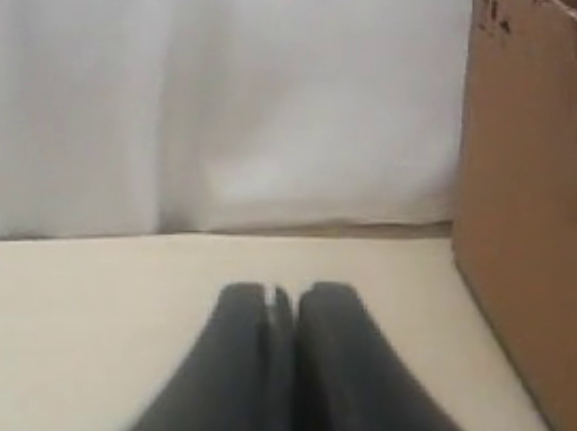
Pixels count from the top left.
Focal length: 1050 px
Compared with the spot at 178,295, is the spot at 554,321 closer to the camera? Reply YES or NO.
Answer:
YES
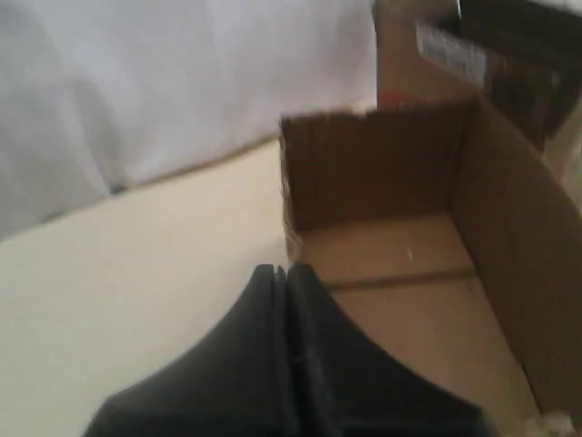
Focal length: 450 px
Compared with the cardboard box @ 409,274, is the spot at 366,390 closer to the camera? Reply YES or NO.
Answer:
YES
